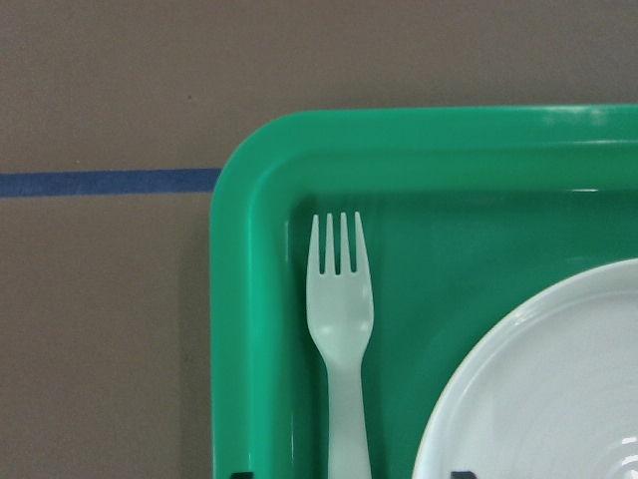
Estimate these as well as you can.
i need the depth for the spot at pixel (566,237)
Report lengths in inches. 7.2
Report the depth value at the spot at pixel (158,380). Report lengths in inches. 7.4
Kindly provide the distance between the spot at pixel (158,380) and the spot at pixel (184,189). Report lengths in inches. 3.1
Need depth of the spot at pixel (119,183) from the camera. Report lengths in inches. 7.4
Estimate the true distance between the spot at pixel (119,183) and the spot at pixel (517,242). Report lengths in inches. 6.4
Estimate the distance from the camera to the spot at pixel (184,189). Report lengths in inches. 7.4
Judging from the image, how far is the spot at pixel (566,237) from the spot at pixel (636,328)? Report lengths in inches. 1.7
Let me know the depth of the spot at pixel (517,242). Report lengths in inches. 7.2
